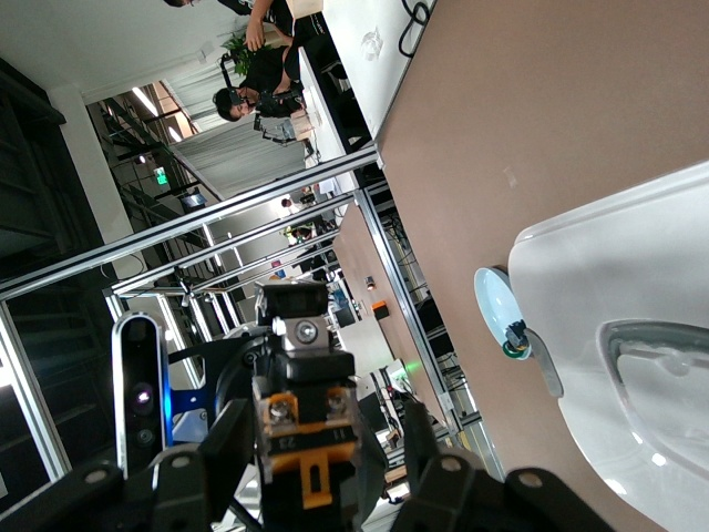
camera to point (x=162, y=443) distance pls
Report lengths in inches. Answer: About 9.8 inches from the camera.
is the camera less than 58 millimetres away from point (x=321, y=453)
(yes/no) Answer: No.
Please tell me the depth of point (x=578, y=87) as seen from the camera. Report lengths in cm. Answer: Point (x=578, y=87) sits about 43.1 centimetres away.
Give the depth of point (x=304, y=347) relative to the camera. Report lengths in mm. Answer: About 168 millimetres from the camera.
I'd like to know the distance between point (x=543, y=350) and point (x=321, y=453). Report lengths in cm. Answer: ~28.5 centimetres
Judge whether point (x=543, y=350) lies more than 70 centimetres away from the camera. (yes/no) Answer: No.
